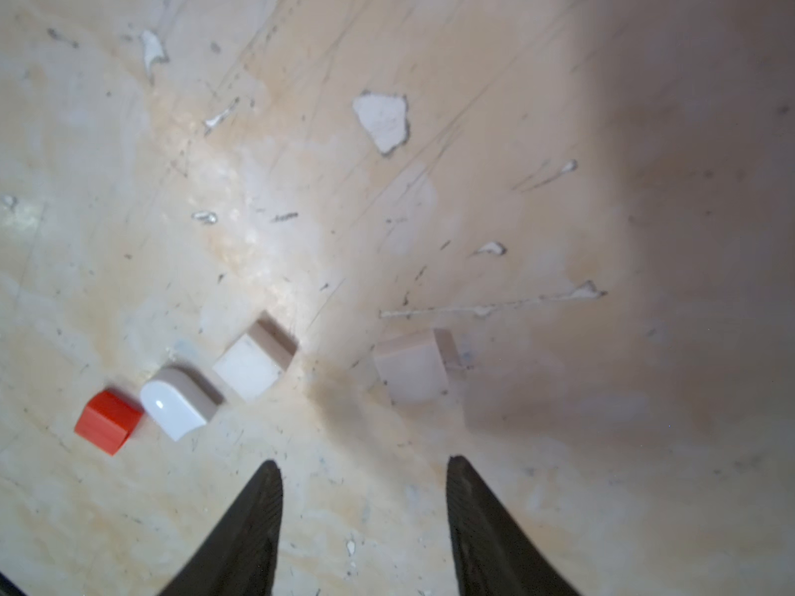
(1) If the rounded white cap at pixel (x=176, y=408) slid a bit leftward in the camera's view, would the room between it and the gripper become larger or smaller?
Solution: larger
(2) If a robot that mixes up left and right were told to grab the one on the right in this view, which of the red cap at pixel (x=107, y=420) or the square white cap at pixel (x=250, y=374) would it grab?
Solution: the red cap
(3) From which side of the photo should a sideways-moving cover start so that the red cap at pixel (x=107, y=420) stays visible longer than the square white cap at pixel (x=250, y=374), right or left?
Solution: right
